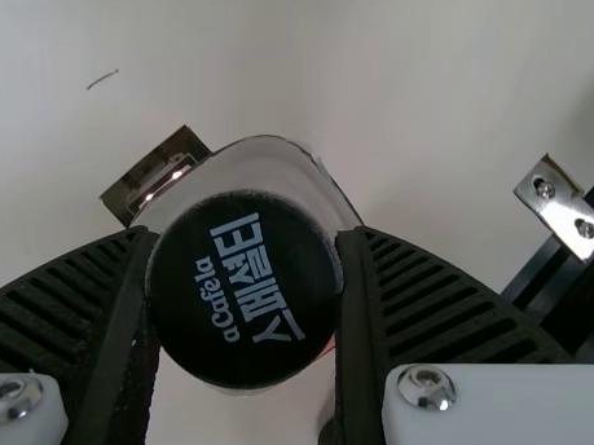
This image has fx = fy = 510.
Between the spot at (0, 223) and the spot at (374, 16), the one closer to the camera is the spot at (0, 223).
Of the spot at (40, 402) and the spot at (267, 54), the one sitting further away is the spot at (267, 54).
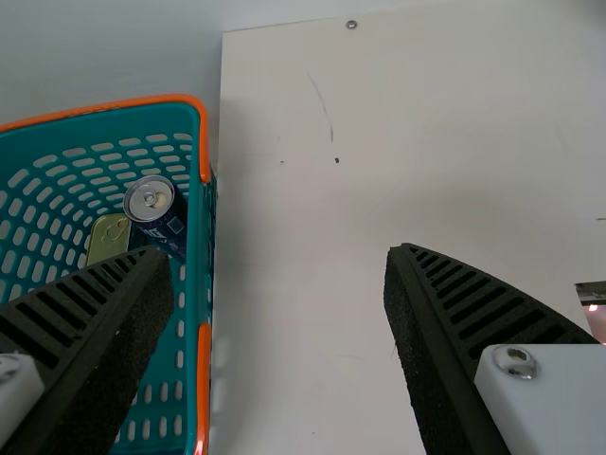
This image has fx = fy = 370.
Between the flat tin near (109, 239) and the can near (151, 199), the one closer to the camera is the can.
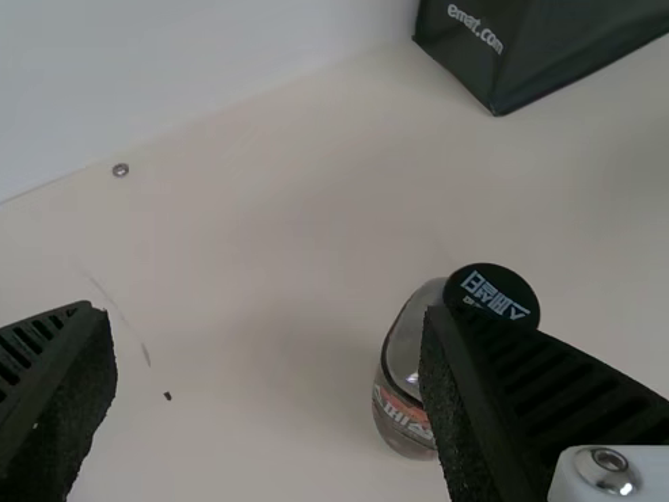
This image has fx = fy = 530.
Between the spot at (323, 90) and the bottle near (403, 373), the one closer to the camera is the bottle near (403, 373).
